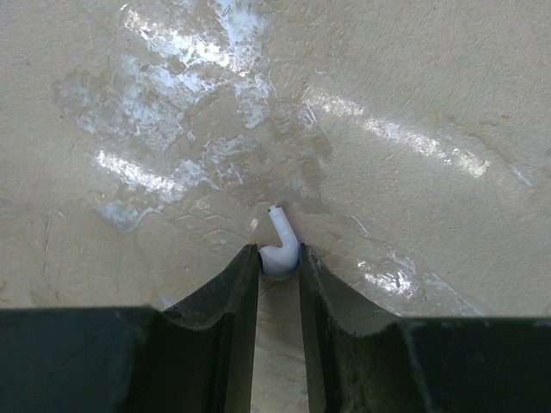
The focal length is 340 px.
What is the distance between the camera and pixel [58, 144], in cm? 15.4 cm.
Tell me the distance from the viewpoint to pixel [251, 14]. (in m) It's roughly 0.136 m from the lens.
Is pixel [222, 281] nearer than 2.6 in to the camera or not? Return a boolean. false
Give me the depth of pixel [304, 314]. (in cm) That's 13.5 cm.
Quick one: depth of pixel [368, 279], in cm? Somewhere near 15.2 cm.
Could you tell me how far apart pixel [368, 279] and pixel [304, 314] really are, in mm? Looks like 35 mm.
